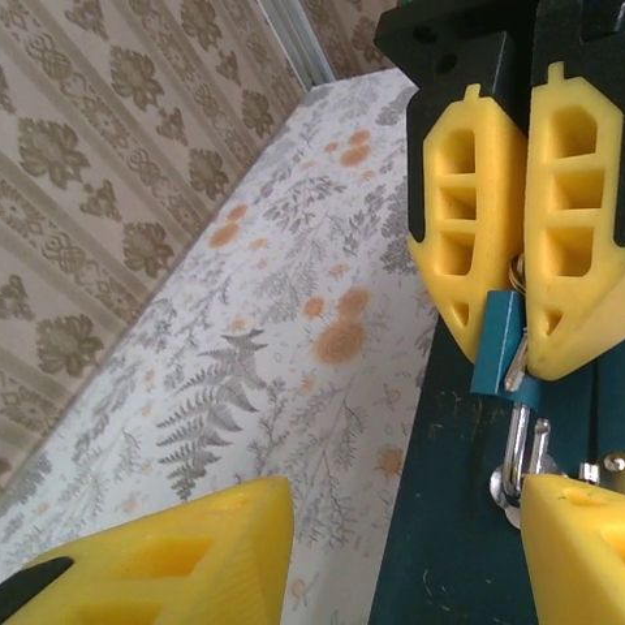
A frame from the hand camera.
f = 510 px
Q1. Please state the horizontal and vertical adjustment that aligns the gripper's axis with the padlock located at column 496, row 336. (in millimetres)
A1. right 21 mm / up 17 mm

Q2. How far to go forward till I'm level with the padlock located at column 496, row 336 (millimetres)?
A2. ~31 mm

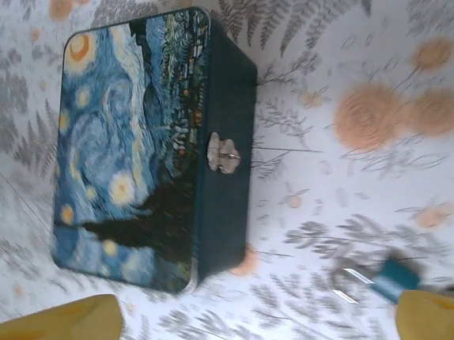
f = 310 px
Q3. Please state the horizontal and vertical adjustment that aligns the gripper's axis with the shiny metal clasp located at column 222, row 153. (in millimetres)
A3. left 22 mm / up 7 mm

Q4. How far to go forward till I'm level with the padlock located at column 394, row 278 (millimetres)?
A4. ~83 mm

